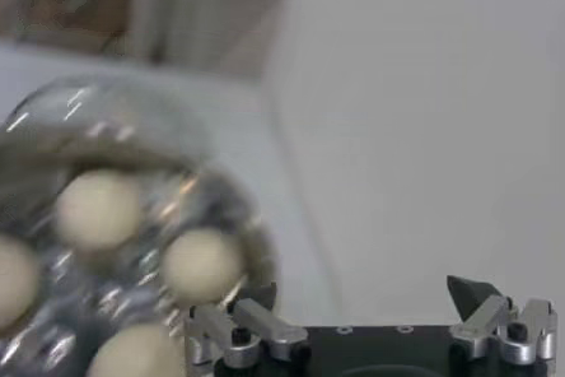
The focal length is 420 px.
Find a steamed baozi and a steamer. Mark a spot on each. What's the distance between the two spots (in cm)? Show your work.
Steamed baozi: at (98, 208), depth ≈ 38.9 cm
Steamer: at (13, 154), depth ≈ 36.7 cm
Gap in the image plane ≈ 8.0 cm
Depth gap = 38.9 - 36.7 = 2.2 cm
Total distance = √(gap in the image plane² + depth gap²) = √(8.0² + 2.2²) = 8.3 cm
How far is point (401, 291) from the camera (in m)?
0.55
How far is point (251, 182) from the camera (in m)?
0.74
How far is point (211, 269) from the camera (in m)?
0.41
